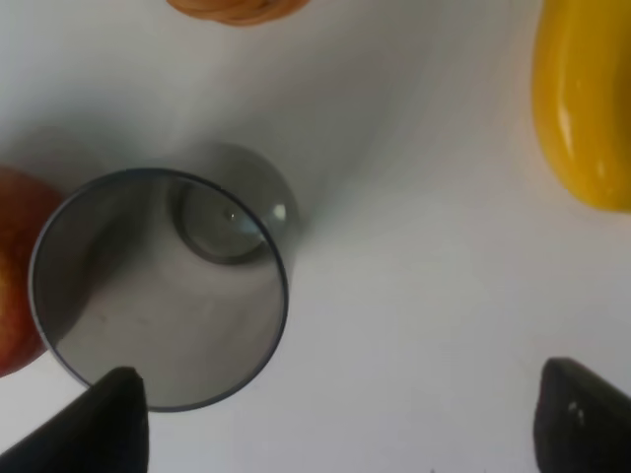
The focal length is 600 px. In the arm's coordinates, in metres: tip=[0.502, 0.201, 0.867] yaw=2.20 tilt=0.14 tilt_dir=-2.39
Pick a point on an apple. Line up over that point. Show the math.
Apple: pixel (15, 277)
Where the gripper would land: (332, 230)
Error right in the image ≈ -0.100 m
Error up in the image ≈ 0.002 m
Image right, in the arm's axes = (cos(yaw), sin(yaw)) = (cos(2.20), sin(2.20)) = (-0.589, 0.808)
Image up, in the arm's axes = (-sin(yaw), cos(yaw)) = (-0.808, -0.589)
Move = error right × image right + error up × image up = -0.100 × (-0.589, 0.808) + 0.002 × (-0.808, -0.589) = (0.057, -0.082) m
Goal = tip + move = (0.502, 0.201) + (0.057, -0.082) = (0.559, 0.119) m
Distance to move = √(0.057² + (-0.082)²) = 0.100 m
Lined up before moving (within 0.02 m)? 0.100 ≥ 0.02, so no
